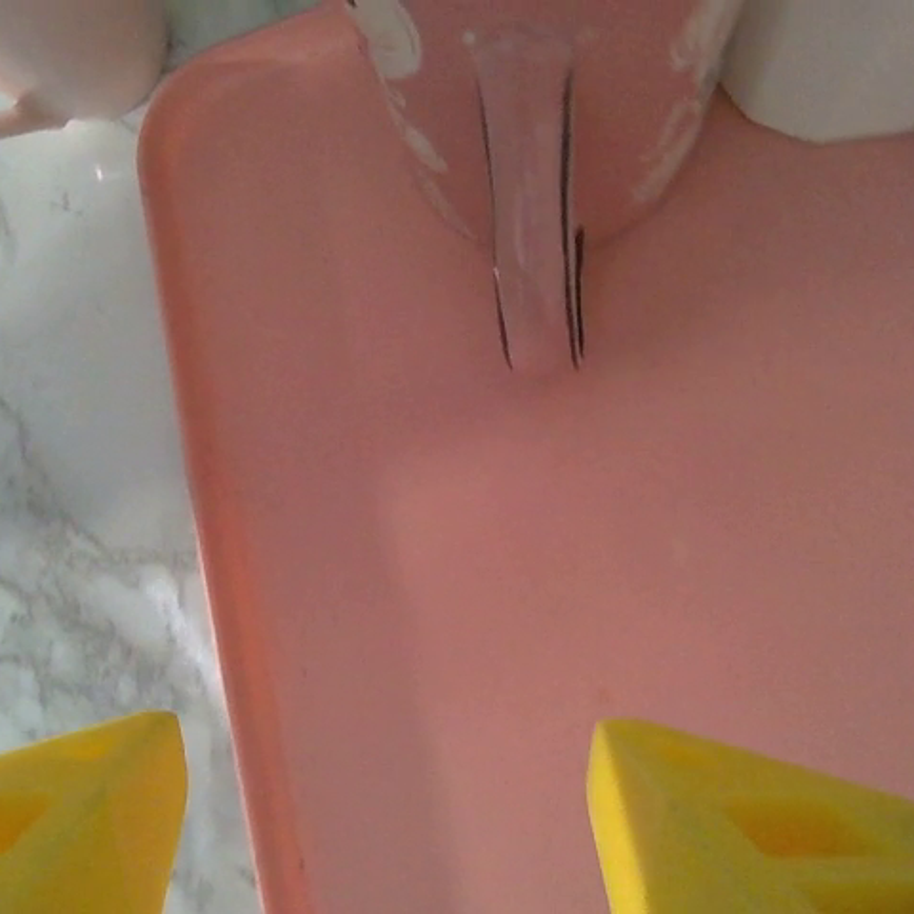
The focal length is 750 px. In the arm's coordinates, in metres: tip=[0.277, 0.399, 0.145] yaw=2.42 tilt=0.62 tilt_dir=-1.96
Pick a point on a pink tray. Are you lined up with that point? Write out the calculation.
Pink tray: pixel (718, 532)
Where the gripper would land if lowered straight down: (489, 653)
Error right in the image ≈ 0.063 m
Error up in the image ≈ 0.034 m
Image right, in the arm's axes = (cos(yaw), sin(yaw)) = (cos(2.42), sin(2.42)) = (-0.751, 0.661)
Image up, in the arm's axes = (-sin(yaw), cos(yaw)) = (-0.661, -0.751)
Move = error right · image right + error up · image up = 0.063 · (-0.751, 0.661) + 0.034 · (-0.661, -0.751) = (-0.070, 0.016) m
Target = tip + move = (0.277, 0.399) + (-0.070, 0.016) = (0.207, 0.415) m
Distance to move = √((-0.070)² + 0.016²) = 0.072 m
Lined up (within 0.02 m)? 0.072 ≥ 0.02, so no
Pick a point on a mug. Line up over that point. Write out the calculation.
Mug: pixel (71, 58)
Where the gripper would land if lowered straight down: (489, 653)
Error right in the image ≈ -0.119 m
Error up in the image ≈ 0.178 m
Image right, in the arm's axes = (cos(yaw), sin(yaw)) = (cos(2.42), sin(2.42)) = (-0.751, 0.661)
Image up, in the arm's axes = (-sin(yaw), cos(yaw)) = (-0.661, -0.751)
Move = error right · image right + error up · image up = -0.119 · (-0.751, 0.661) + 0.178 · (-0.661, -0.751) = (-0.028, -0.212) m
Target = tip + move = (0.277, 0.399) + (-0.028, -0.212) = (0.249, 0.187) m
Distance to move = √((-0.028)² + (-0.212)²) = 0.214 m
Lined up already (within 0.02 m)? 0.214 ≥ 0.02, so no
